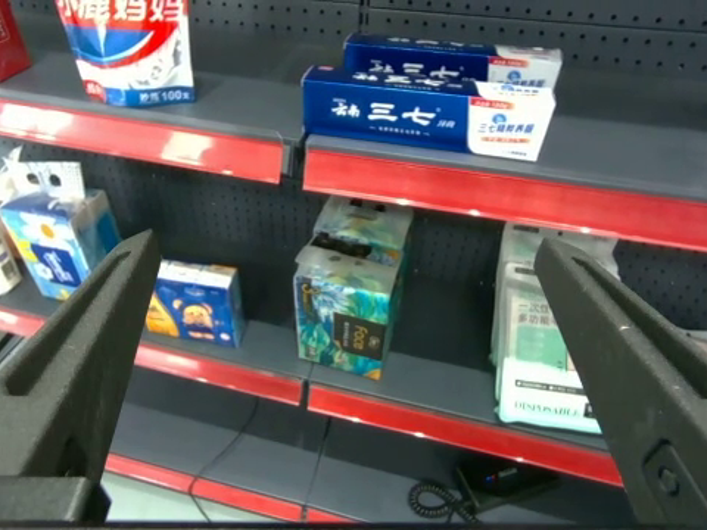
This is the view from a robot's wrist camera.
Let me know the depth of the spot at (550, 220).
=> Looks like 45.2 cm.
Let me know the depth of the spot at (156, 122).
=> Looks like 48.8 cm.
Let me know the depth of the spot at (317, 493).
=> Looks like 95.7 cm.
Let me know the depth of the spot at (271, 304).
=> Looks like 85.1 cm.
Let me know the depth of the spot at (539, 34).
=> Looks like 63.9 cm.
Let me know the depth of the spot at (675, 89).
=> Looks like 61.9 cm.
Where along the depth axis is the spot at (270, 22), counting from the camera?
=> About 68.9 cm.
